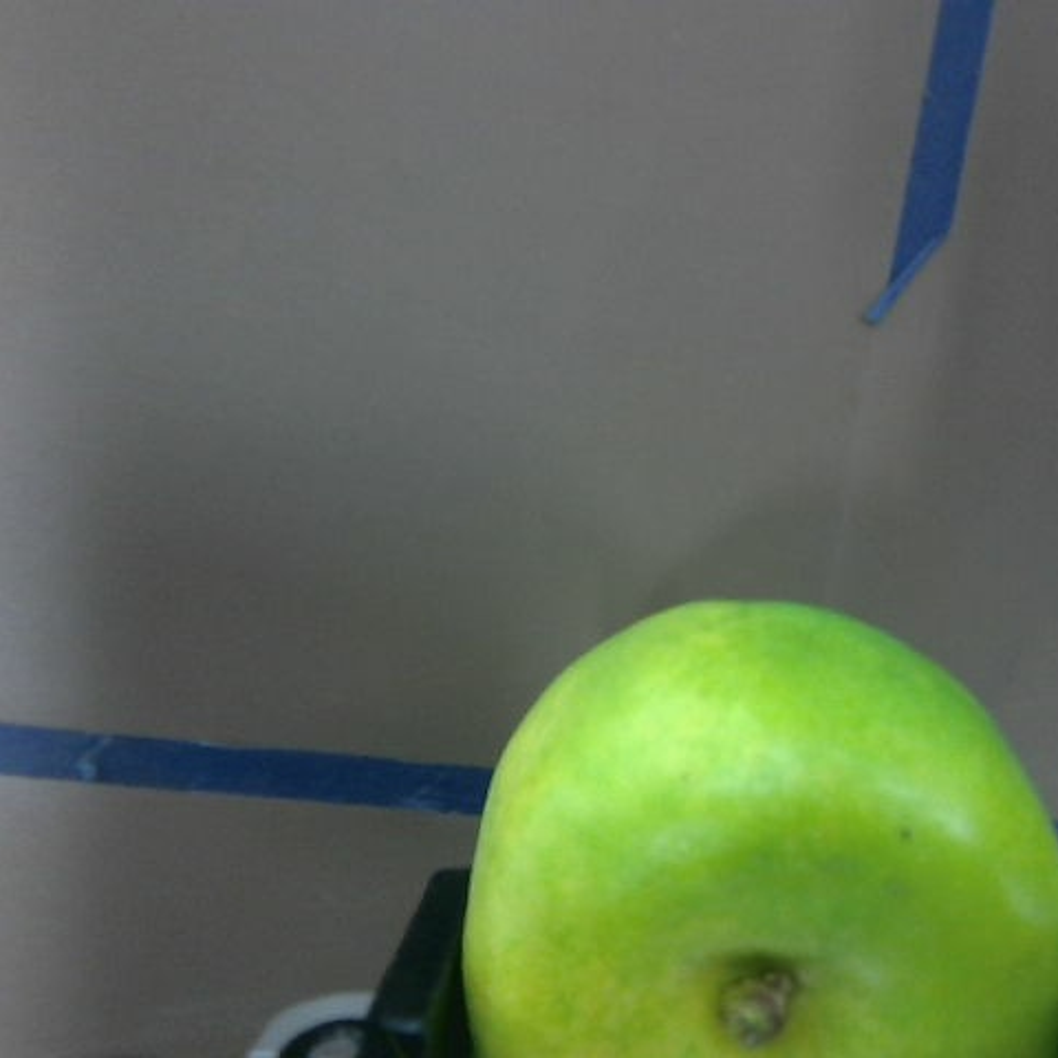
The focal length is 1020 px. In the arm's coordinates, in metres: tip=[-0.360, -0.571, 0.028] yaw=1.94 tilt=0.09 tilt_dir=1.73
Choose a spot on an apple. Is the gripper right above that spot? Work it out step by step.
Apple: pixel (763, 838)
Going straight down, the gripper lands at: (753, 899)
Gap right in the image ≈ -0.002 m
Gap up in the image ≈ 0.020 m
Image right, in the arm's axes = (cos(yaw), sin(yaw)) = (cos(1.94), sin(1.94)) = (-0.361, 0.933)
Image up, in the arm's axes = (-sin(yaw), cos(yaw)) = (-0.933, -0.361)
Move = gap right × image right + gap up × image up = -0.002 × (-0.361, 0.933) + 0.020 × (-0.933, -0.361) = (-0.018, -0.009) m
Target = tip + move = (-0.360, -0.571) + (-0.018, -0.009) = (-0.378, -0.580) m
Length of the move = √((-0.018)² + (-0.009)²) = 0.02012 m
Lined up (within 0.02 m)? 0.02012 ≥ 0.02, so no
